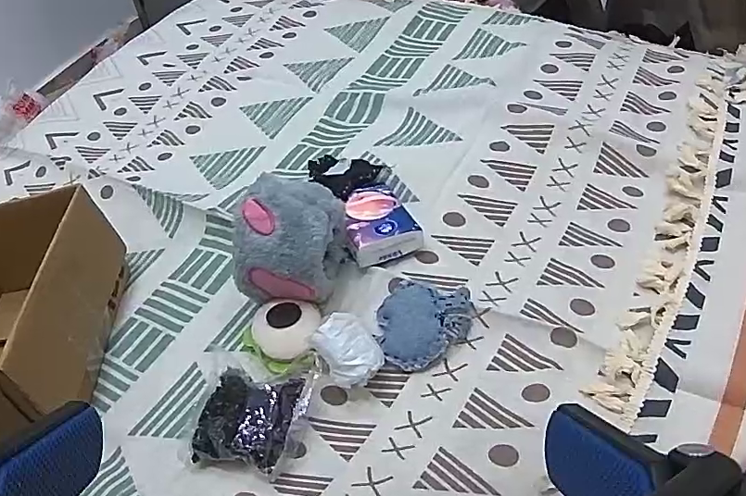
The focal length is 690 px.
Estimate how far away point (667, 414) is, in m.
0.361
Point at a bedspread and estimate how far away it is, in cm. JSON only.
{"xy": [659, 229], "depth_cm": 47.9}
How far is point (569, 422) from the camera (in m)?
0.114
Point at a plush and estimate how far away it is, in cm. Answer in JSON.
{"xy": [288, 229], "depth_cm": 44.1}
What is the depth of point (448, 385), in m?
0.424
